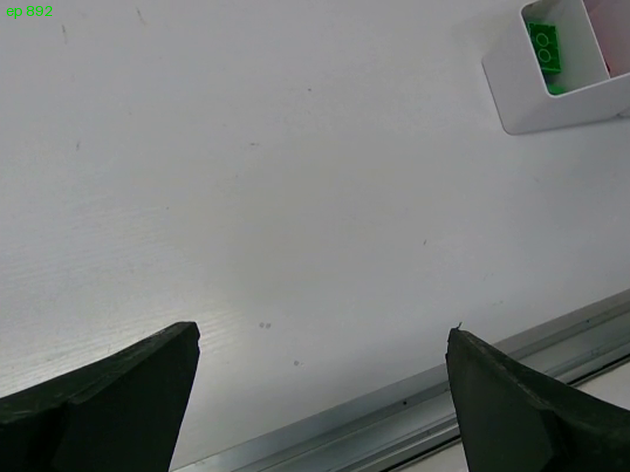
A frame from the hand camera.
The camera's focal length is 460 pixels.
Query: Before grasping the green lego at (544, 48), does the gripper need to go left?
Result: No.
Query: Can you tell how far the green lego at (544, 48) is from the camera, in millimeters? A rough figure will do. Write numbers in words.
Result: Four hundred thirty-one millimetres.
